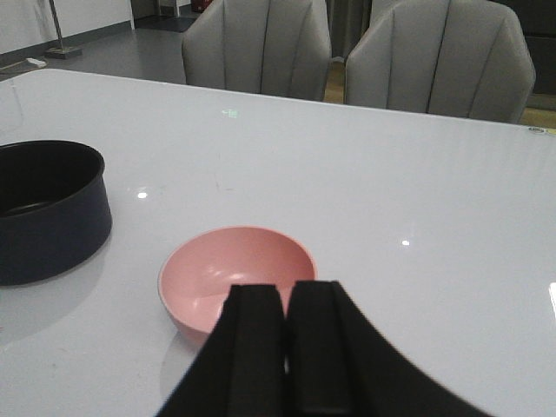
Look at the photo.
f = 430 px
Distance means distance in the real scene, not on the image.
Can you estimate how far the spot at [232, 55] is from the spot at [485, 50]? 70.2 cm
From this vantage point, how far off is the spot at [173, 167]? 63.9 cm
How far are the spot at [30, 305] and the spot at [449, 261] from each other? 42.4 cm
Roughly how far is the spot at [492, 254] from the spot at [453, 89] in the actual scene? 77.3 cm
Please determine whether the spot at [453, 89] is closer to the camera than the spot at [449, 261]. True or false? false
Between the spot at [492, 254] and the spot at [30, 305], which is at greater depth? the spot at [492, 254]
